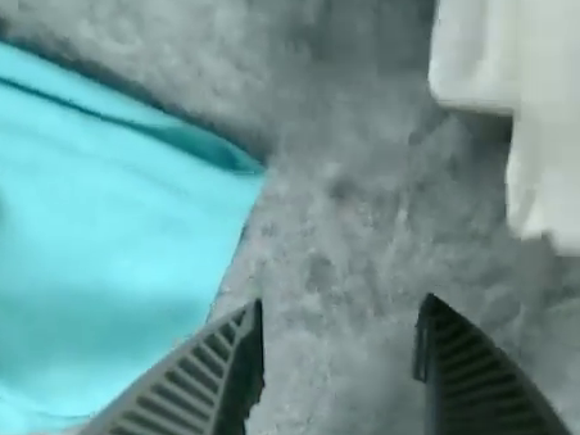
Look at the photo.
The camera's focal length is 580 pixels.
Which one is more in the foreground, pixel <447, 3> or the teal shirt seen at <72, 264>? Pixel <447, 3> is nearer.
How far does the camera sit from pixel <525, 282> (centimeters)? 17.5 centimeters, roughly.
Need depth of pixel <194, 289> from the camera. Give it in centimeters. Looks like 16.1 centimeters.
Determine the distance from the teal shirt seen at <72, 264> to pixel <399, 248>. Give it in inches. Best guess: 3.5 inches.
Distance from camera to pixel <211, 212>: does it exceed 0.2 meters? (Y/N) N
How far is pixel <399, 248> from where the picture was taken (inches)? Around 6.5 inches.
